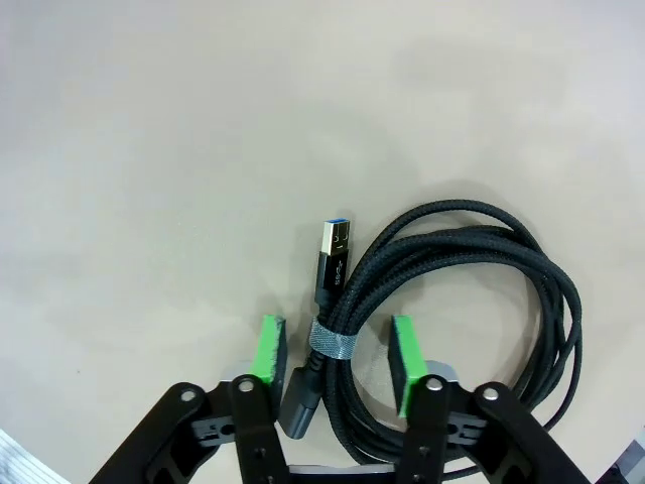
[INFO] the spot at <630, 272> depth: 153mm.
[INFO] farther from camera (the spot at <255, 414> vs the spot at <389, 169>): The spot at <389, 169>.
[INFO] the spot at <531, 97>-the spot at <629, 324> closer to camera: The spot at <531, 97>.
